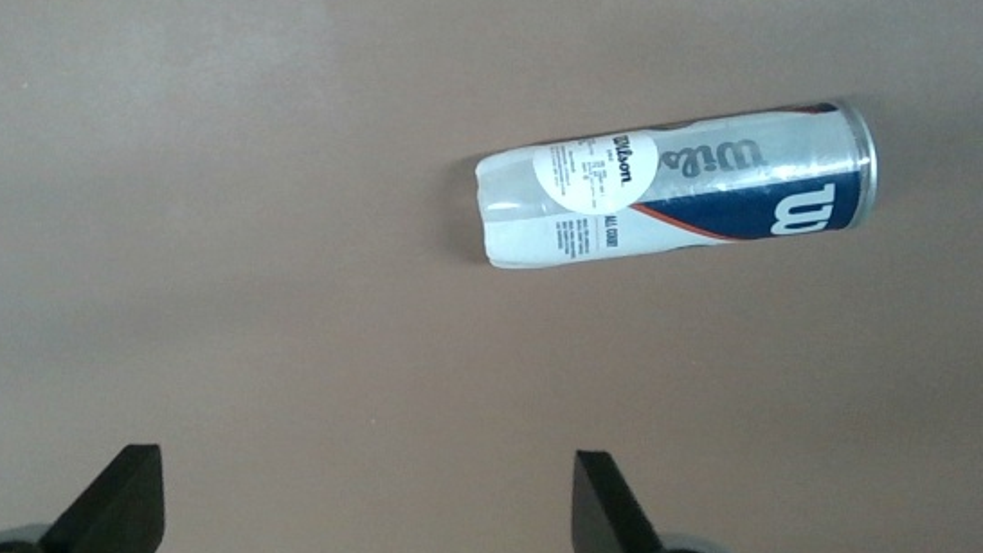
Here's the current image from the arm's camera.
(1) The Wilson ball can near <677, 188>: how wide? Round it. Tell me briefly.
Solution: Edge to edge, the Wilson ball can near <677, 188> spans 7 cm.
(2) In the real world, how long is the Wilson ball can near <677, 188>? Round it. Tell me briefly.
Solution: A ruler laid along the Wilson ball can near <677, 188> would read about 22 cm.
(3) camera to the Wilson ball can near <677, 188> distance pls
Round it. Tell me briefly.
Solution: The distance between the lens and the Wilson ball can near <677, 188> is 39 cm.
